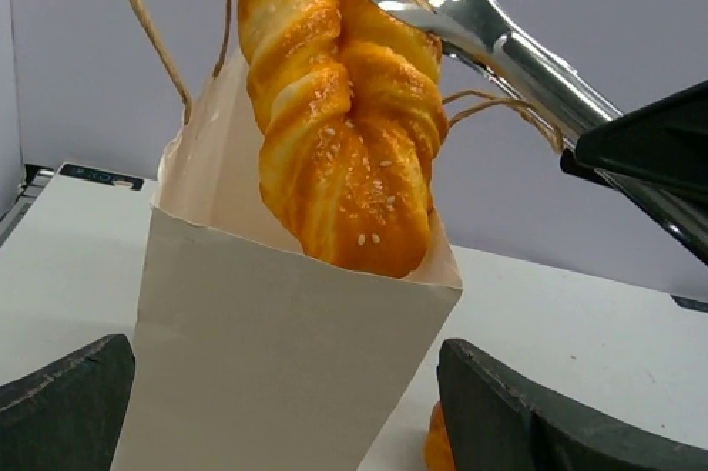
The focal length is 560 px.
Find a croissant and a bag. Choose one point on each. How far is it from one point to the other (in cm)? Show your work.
Croissant: at (344, 78), depth: about 24.5 cm
Bag: at (279, 356), depth: about 23.2 cm
Offset in the image plane: about 12.4 cm
Depth offset = 24.5 - 23.2 = 1.3 cm
Total distance = sqrt(offset in the image plane^2 + depth offset^2) = sqrt(12.4^2 + 1.3^2) = 12.5 cm
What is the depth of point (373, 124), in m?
0.242
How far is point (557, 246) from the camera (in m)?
0.873
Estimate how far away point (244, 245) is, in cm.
19.8
